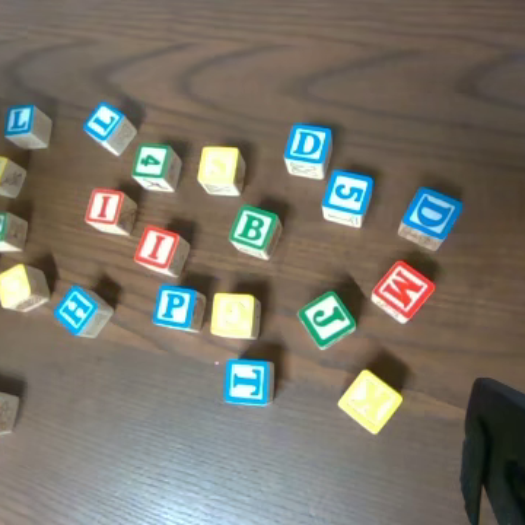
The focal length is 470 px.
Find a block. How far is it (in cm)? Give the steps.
Pixel: (404, 290)
Endpoints: (386, 311), (417, 272)
Size in pixels = √((417 - 386)² + (311 - 272)²) = 50 px
Actual size ≈ 3.3 cm
Depth = focal length · actual size / size in pixels = 470 · 3.3 / 50 = 31.0 cm
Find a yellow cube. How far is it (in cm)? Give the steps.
Pixel: (371, 401)
Endpoints: (350, 386), (390, 417)
Size in pixels = √((390 - 350)² + (417 - 386)²) = 51 px
Actual size ≈ 3.1 cm
Depth = focal length · actual size / size in pixels = 470 · 3.1 / 51 = 28.6 cm
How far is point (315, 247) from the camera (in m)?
0.37
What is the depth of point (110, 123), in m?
0.42
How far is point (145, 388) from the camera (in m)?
0.38
